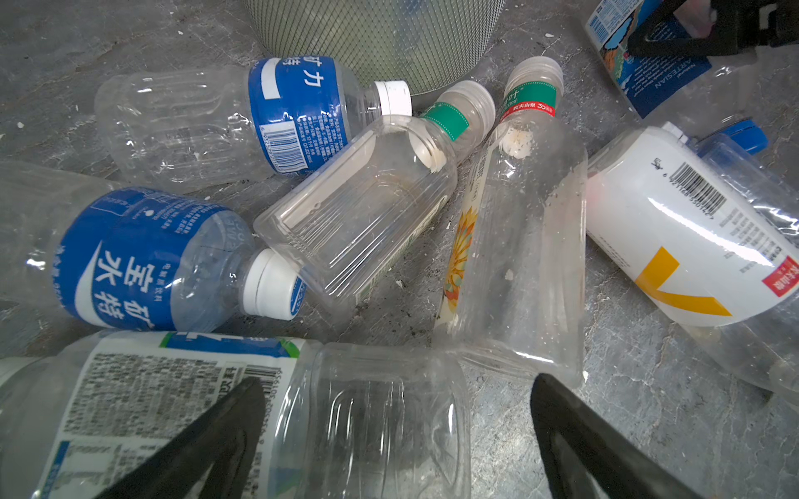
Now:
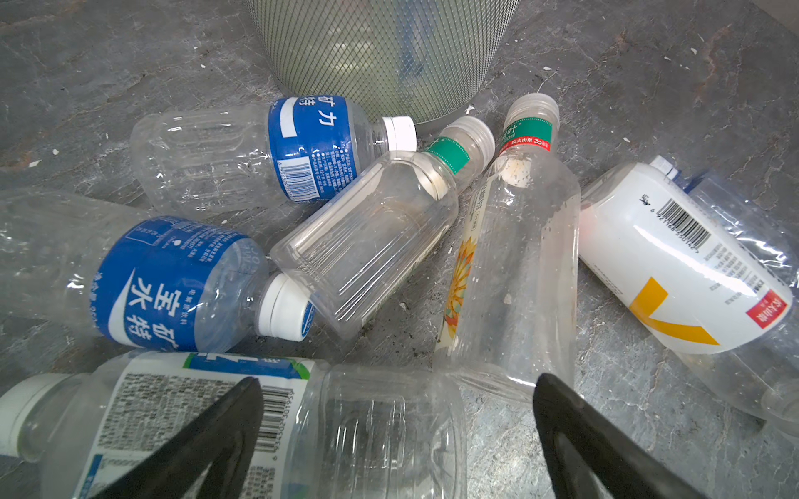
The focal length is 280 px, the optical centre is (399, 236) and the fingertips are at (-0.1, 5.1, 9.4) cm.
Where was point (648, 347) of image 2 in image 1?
[654, 322]
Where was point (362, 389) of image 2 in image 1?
[357, 368]
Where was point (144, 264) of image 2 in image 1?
[112, 236]
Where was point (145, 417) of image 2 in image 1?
[117, 400]
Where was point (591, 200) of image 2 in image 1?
[598, 167]
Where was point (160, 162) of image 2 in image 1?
[129, 127]
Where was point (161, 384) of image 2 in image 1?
[134, 364]
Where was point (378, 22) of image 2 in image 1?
out of view
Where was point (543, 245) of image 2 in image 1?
[546, 219]
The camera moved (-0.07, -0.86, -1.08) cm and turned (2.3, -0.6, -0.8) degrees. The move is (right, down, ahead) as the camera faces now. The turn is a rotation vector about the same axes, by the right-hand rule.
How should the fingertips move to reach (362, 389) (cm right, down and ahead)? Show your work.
Match in image 1: (357, 368)
Lens distortion: small
Without the rotation = (357, 368) rotated by (-2.3, 0.6, 0.8) degrees = (357, 381)
Shift in y = 381 - 389 = -8 px, too small to triangulate
Depth ≈ 12.0 cm
Right of the camera ≈ -1.6 cm
Down from the camera ≈ 6.1 cm
Offset = (right, down, depth) - fingertips = (-1.6, 6.1, 12.0) - (-0.1, 5.1, 9.4) = (-1.5, 1.0, 2.6) cm
Between the fingers? no
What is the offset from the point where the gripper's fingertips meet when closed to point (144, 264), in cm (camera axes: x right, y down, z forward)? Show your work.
Match in image 1: (112, 236)
Lens distortion: small
Without the rotation = (112, 236) rotated by (-2.3, 0.6, 0.8) degrees = (118, 243)
Shift in x = 118 - 144 = -26 px
Pixels from centre = 118 - 399 = -281 px
Depth = (focal length * move right - pixels from centre * move ahead) / shift = (280 * (-0.07) - (-281) * (-1.08)) / (-26) = (-19.6 - 303.48) / (-26) = -323.08 / (-26) = 12.4 cm
Right of the camera = (x - centre x) * depth / focal length = (144 - 399) * 12.4 / 280 = -11.3 cm
Down from the camera = (y - centre y) * depth / focal length = (264 - 236) * 12.4 / 280 = 1.2 cm
Offset = (right, down, depth) - fingertips = (-11.3, 1.2, 12.4) - (-0.1, 5.1, 9.4) = (-11.2, -3.9, 3.0) cm
Between the fingers? no
